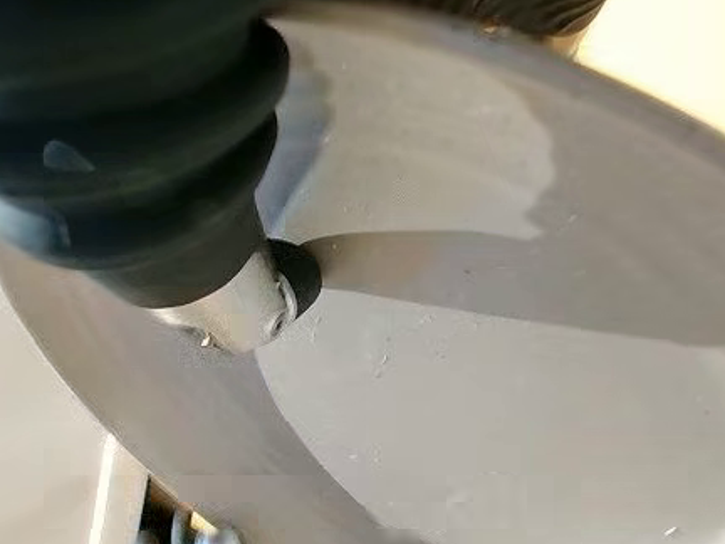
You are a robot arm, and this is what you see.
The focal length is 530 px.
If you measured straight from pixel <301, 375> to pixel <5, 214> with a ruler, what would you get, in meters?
0.106 meters
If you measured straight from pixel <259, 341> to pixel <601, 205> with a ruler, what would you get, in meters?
0.073 meters
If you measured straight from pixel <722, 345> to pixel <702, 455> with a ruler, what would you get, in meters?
0.036 meters
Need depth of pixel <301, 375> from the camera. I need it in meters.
0.164 meters
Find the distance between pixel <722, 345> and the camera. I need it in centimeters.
10.2 centimeters
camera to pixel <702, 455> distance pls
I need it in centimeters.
12.1 centimeters
